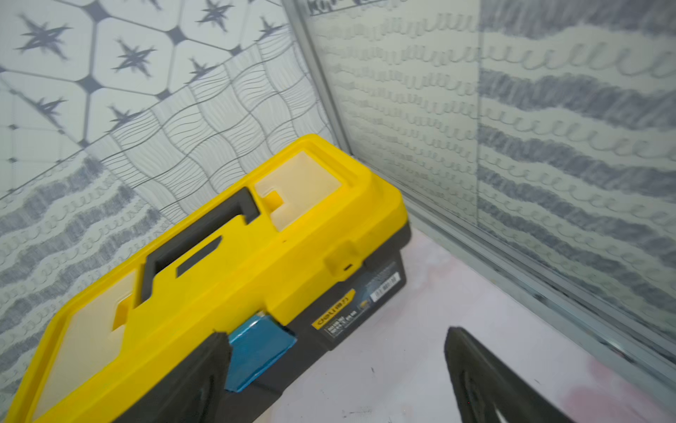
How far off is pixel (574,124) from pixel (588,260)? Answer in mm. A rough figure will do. 158 mm.
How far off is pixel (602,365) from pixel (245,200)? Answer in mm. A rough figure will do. 357 mm.
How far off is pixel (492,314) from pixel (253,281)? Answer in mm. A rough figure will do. 255 mm.
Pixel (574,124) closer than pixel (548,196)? Yes.
